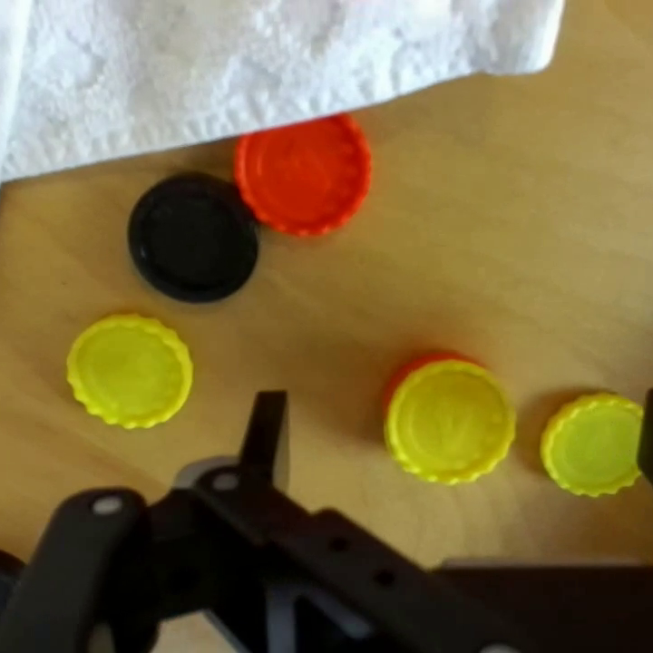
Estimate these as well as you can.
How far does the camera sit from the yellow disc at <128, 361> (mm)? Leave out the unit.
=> 175
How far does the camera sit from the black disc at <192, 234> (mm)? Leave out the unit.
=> 161
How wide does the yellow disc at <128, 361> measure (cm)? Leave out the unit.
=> 3.3
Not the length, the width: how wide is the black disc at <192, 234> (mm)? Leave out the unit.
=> 31
